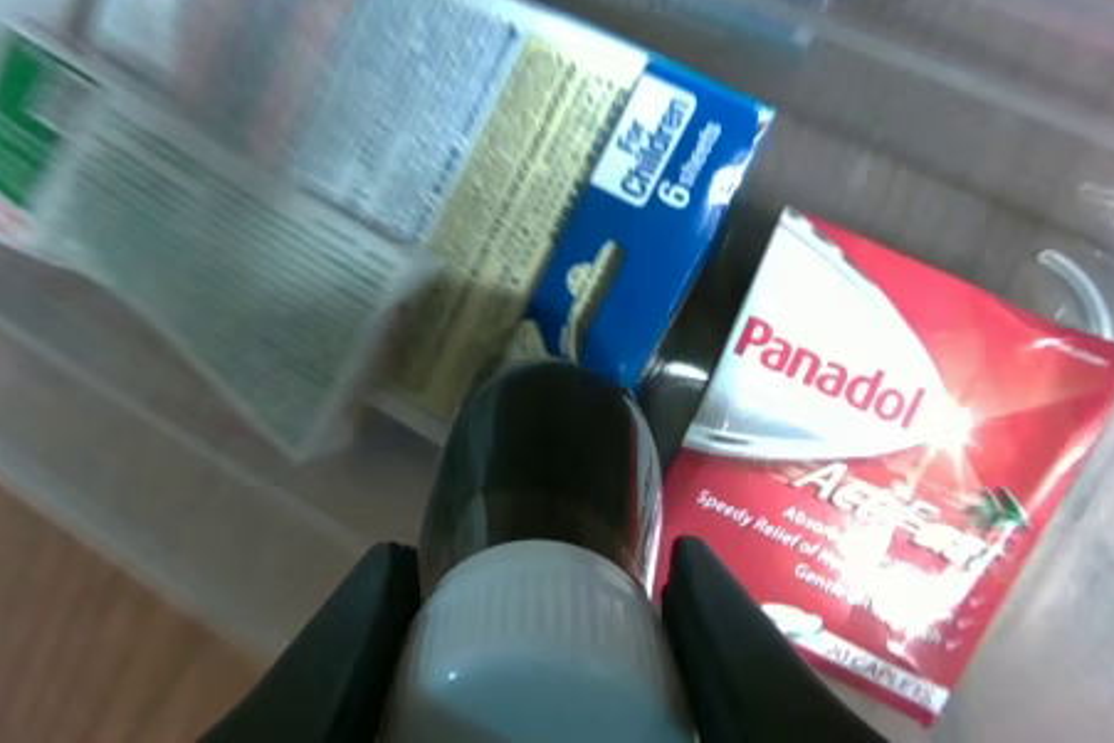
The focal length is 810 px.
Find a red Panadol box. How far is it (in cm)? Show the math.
Pixel: (883, 448)
Edges: (711, 377), (1034, 538)
Size in pixels = sqrt((1034 - 711)^2 + (538 - 377)^2) = 361 px
True size: about 6.7 cm
Distance from the camera = focal length * true size / size in pixels = 810 * 6.7 / 361 = 15.0 cm
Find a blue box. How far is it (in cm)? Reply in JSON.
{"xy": [648, 201], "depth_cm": 17.1}
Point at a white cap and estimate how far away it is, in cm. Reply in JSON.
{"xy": [542, 650], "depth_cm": 6.6}
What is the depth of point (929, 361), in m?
0.15
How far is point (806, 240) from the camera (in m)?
0.16
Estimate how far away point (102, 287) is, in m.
0.18
